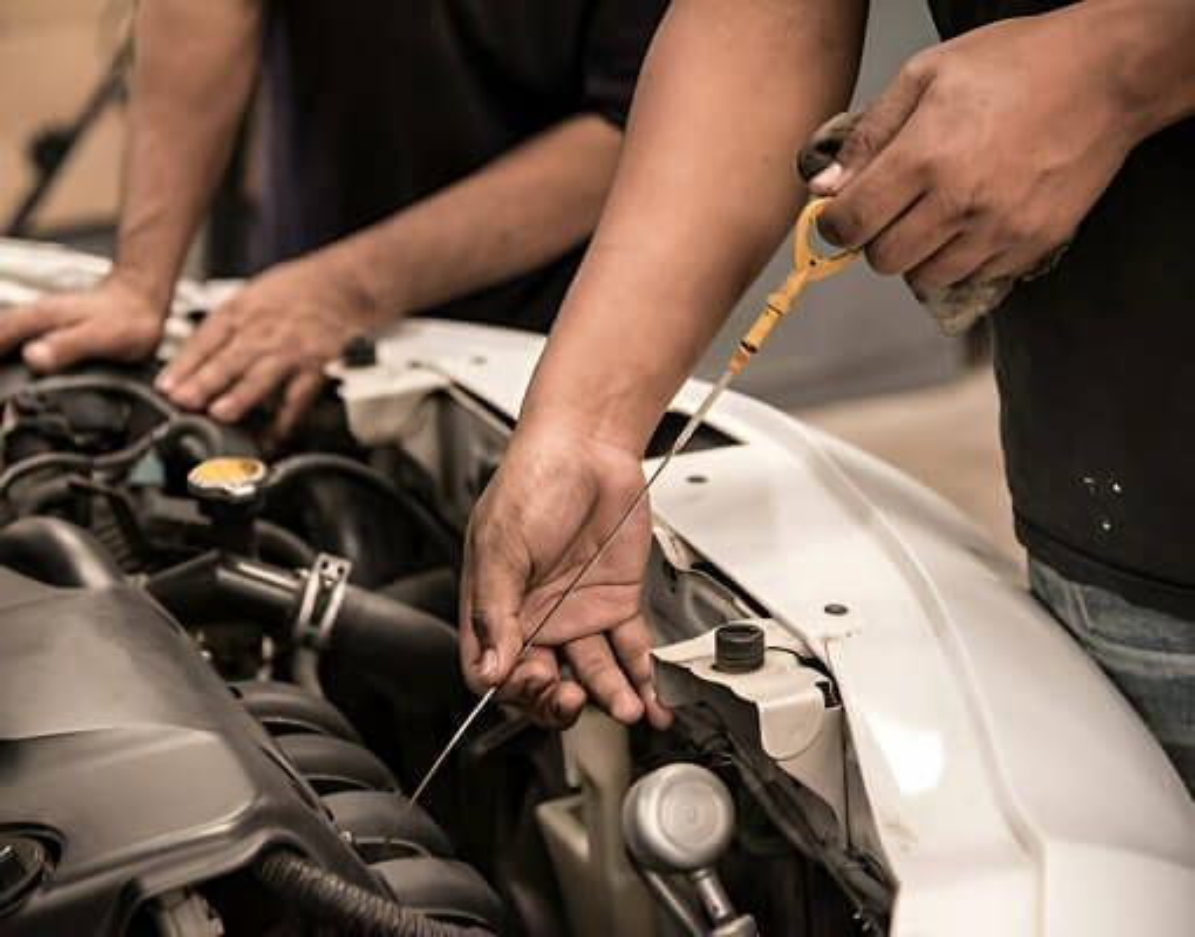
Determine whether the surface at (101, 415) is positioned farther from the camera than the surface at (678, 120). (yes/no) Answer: yes
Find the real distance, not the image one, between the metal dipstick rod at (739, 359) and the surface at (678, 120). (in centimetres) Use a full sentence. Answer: The direct distance between the metal dipstick rod at (739, 359) and the surface at (678, 120) works out to 15 cm.
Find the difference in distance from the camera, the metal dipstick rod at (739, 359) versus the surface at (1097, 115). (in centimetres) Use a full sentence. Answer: The metal dipstick rod at (739, 359) is more remote from the camera than the surface at (1097, 115) by 17 cm.
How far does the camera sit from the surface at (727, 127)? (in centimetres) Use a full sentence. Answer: Looking through the camera, the surface at (727, 127) is about 129 cm away.
